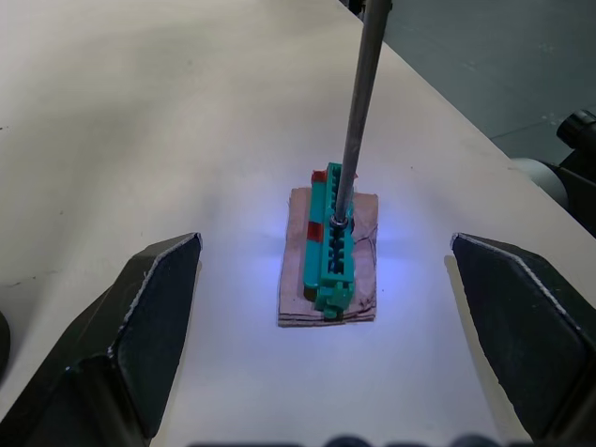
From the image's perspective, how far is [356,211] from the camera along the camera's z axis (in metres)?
0.120

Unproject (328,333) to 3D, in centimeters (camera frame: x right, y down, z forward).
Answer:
(0.8, 2.9, 9.8)

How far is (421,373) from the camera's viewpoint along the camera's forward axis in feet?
0.298

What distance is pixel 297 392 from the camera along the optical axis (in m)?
0.089

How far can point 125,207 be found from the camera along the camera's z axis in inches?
5.06

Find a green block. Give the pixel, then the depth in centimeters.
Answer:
(332, 238), 10.2 centimeters

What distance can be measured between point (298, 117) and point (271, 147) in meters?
0.023

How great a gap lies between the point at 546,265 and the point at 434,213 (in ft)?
0.168

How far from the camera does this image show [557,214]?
0.121 meters

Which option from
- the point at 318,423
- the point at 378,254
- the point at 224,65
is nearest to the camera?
the point at 318,423

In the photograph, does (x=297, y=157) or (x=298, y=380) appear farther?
(x=297, y=157)

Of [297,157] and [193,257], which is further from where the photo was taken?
[297,157]

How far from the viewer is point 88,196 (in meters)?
0.132

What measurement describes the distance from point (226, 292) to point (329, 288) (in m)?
0.031

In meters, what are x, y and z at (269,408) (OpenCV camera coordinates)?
(-0.007, 0.044, 0.087)

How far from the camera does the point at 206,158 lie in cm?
14.4

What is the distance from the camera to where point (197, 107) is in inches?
6.62

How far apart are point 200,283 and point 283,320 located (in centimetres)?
2.8
